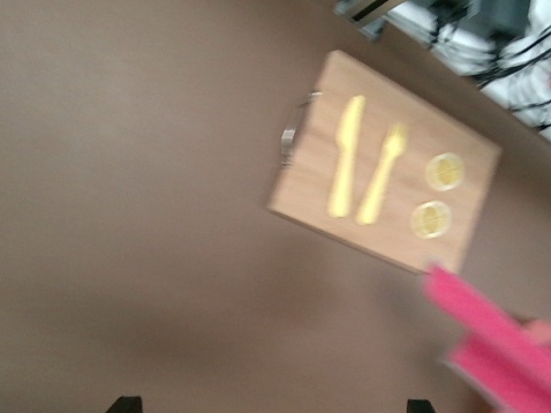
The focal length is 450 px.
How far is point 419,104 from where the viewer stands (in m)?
0.68

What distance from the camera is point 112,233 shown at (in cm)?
55.8

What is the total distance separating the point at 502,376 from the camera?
0.38 meters

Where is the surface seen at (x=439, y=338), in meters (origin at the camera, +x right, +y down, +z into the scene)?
(0.279, 0.224, 0.727)

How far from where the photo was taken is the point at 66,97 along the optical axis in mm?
536

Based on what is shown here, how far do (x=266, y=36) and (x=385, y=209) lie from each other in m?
0.30

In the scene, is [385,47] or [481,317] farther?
[385,47]

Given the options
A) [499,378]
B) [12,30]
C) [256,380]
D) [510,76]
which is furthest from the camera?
[510,76]

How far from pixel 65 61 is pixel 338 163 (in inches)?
14.21

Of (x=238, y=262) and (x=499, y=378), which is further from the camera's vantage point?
(x=238, y=262)

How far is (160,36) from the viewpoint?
1.857 ft

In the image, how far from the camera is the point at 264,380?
0.63 m

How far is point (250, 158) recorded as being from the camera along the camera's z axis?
608mm

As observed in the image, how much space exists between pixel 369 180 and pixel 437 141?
138mm

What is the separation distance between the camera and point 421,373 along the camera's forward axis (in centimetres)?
71.8

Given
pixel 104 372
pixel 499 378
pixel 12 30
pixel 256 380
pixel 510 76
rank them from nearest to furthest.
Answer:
1. pixel 499 378
2. pixel 12 30
3. pixel 104 372
4. pixel 256 380
5. pixel 510 76

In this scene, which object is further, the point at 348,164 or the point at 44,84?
the point at 348,164

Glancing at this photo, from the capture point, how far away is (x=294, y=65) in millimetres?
621

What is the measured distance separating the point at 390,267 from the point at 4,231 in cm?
51.7

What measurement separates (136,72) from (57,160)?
0.460 ft

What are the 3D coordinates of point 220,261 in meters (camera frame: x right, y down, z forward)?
(-0.073, 0.074, 0.601)

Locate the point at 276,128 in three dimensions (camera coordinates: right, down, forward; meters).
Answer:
(0.002, -0.105, 0.617)

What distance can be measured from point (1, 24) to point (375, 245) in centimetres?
53.6
